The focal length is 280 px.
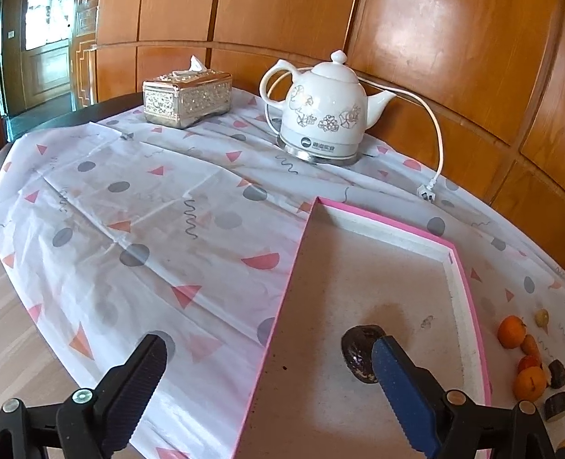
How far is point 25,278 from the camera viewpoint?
0.21 metres

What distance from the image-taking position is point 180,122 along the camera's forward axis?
1.669ft

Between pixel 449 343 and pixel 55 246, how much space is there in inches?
16.66

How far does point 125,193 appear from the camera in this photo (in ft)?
1.07

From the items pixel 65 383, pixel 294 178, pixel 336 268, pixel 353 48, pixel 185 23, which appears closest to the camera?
pixel 65 383

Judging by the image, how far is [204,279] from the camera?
24.1cm

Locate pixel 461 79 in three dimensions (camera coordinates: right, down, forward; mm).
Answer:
(341, -296, 404)

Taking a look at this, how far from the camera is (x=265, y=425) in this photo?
15.1 centimetres

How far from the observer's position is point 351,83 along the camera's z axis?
1.378 feet

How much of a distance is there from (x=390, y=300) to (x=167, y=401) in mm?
218

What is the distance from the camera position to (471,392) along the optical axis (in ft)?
0.58

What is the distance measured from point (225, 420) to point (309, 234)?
0.21 meters

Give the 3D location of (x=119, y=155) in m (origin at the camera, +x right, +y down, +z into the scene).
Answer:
(-0.268, -0.129, 0.403)

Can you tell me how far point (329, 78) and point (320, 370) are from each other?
42.5 centimetres

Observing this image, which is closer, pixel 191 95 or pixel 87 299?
pixel 87 299

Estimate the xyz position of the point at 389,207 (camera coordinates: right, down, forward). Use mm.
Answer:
(152, -33, 384)

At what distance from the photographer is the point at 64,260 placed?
0.733 feet

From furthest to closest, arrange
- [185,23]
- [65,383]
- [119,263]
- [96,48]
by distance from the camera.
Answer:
[96,48]
[185,23]
[119,263]
[65,383]

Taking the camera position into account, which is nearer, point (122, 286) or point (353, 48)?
point (122, 286)

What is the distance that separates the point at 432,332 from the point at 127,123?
650mm

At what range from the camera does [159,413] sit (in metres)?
0.15

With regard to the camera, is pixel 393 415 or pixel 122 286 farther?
pixel 122 286

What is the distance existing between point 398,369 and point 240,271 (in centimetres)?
19.1
